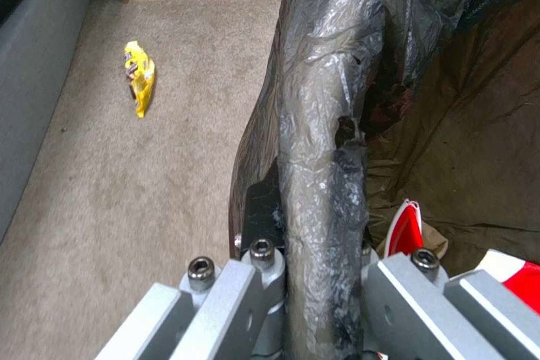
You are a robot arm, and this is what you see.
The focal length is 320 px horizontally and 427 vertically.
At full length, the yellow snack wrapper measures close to 17.6 cm.
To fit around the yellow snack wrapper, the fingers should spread 6.5 cm.
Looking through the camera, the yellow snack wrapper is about 81.1 cm away.
